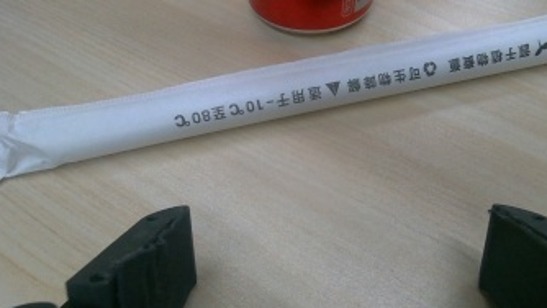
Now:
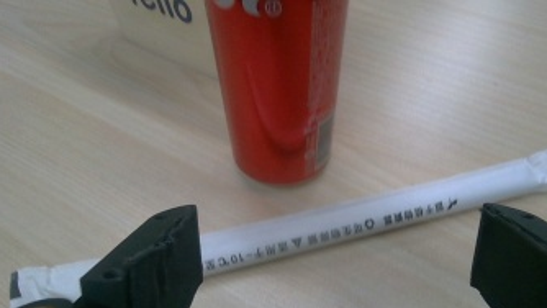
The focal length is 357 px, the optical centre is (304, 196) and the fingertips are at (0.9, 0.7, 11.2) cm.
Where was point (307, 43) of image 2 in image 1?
out of view
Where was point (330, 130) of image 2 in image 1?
out of view
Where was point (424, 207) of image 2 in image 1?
[505, 50]
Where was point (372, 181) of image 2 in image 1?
[426, 30]
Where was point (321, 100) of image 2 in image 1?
out of view
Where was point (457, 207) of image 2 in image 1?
out of view
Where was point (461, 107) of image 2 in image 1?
out of view
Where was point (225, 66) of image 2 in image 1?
out of view
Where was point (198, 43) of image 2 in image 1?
out of view
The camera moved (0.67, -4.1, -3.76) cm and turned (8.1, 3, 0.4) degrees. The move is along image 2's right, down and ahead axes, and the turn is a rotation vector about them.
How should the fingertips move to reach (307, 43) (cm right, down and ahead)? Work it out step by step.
Same point in image 1: out of view, so can't triangulate
Depth by eye ≈ 13.3 cm
Right of the camera = (x - centre x) · depth / focal length = (307 - 304) · 13.3 / 357 = 0.1 cm
Down from the camera = (y - centre y) · depth / focal length = (43 - 196) · 13.3 / 357 = -5.7 cm
Offset = (right, down, depth) - fingertips = (0.1, -5.7, 13.3) - (0.9, 0.7, 11.2) = (-0.8, -6.4, 2.1) cm
Between the fingers? no
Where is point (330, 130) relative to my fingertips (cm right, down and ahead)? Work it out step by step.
Same point in image 1: out of view, so can't triangulate
Depth by eye ≈ 18.1 cm
Right of the camera = (x - centre x) · depth / focal length = (330 - 304) · 18.1 / 357 = 1.3 cm
Down from the camera = (y - centre y) · depth / focal length = (130 - 196) · 18.1 / 357 = -3.3 cm
Offset = (right, down, depth) - fingertips = (1.3, -3.3, 18.1) - (0.9, 0.7, 11.2) = (0.4, -4.0, 6.9) cm
Between the fingers? no
